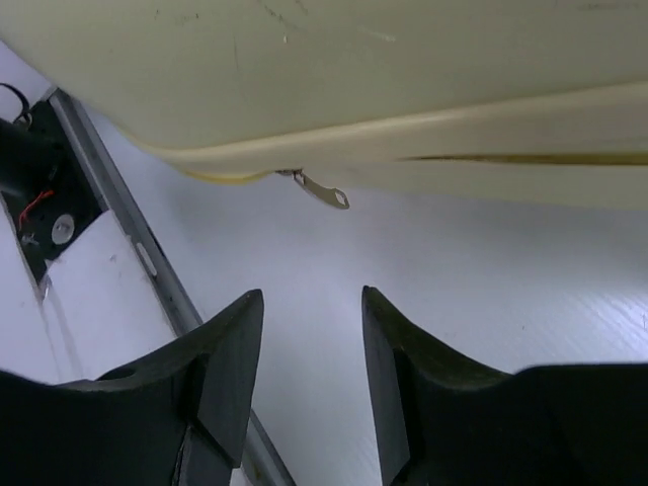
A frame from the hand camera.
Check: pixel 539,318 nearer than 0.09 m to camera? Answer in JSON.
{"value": false}
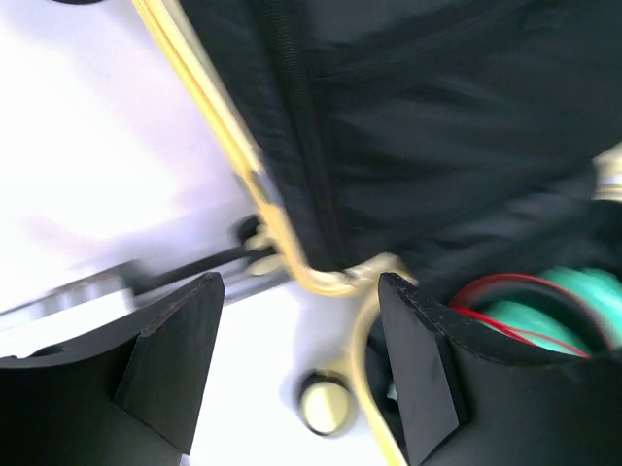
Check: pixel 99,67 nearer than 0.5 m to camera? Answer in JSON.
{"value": true}
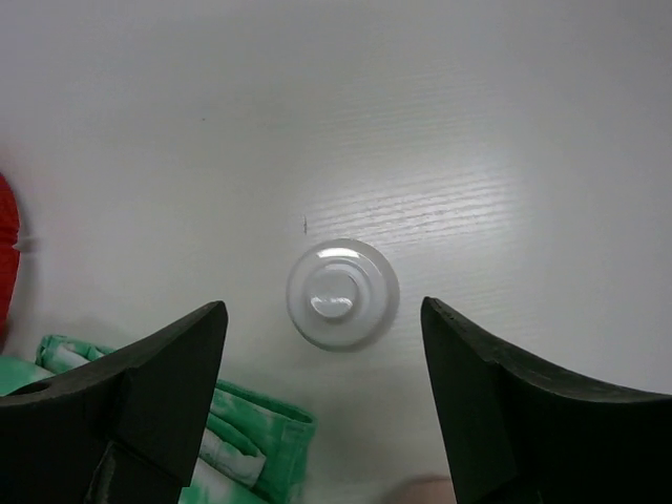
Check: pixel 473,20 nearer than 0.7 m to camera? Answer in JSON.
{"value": true}
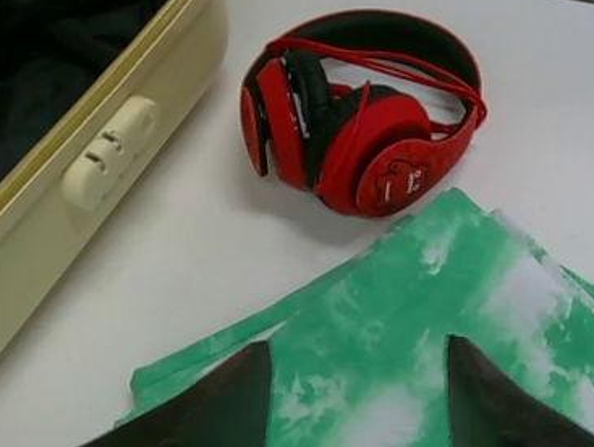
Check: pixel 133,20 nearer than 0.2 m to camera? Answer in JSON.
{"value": false}
